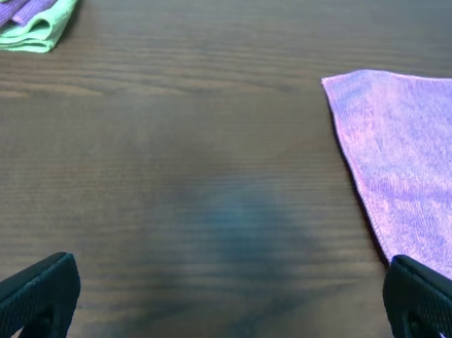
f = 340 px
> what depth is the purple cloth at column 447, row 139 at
About 0.305 meters from the camera.
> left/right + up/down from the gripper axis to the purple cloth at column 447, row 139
Shift 0.201 meters right and 0.050 meters down.
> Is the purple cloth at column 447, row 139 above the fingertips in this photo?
Yes.
